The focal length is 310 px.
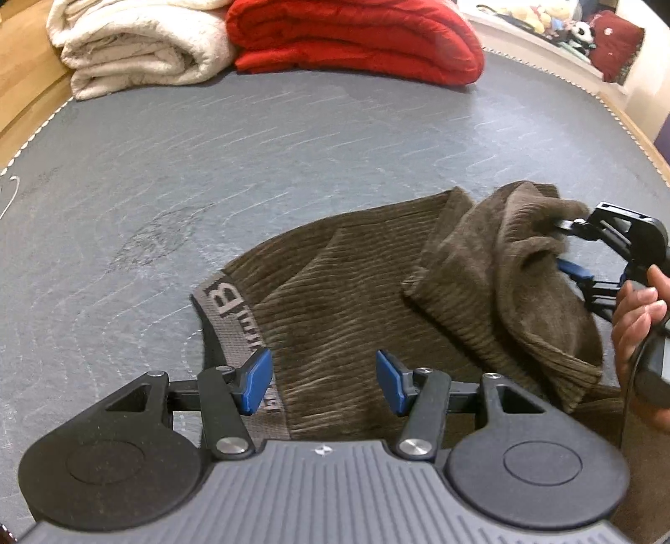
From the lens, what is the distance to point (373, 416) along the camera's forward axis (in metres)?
0.23

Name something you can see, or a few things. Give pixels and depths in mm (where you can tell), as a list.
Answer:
- grey quilted mat (251, 138): 432 mm
- folded cream blanket (138, 46)
- folded red blanket (355, 37): 522 mm

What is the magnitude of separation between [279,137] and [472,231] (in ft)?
1.05

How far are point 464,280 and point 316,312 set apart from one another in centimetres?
12.8

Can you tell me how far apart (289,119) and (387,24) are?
0.33 m

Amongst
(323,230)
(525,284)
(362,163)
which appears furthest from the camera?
(362,163)

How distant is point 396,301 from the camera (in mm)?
281

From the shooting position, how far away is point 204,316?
0.837ft

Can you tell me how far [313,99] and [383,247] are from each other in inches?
14.59

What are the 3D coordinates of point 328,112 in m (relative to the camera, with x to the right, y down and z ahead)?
(-0.002, -0.294, 0.479)

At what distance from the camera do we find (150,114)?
496 mm

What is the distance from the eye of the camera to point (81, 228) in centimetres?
34.3

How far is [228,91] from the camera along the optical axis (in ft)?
1.74

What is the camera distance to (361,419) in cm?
22.6

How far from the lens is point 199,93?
1.740 feet

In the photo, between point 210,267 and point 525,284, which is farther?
point 210,267

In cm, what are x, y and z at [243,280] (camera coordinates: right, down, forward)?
(-7.5, -0.3, 26.8)

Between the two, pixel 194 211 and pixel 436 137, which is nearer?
pixel 194 211
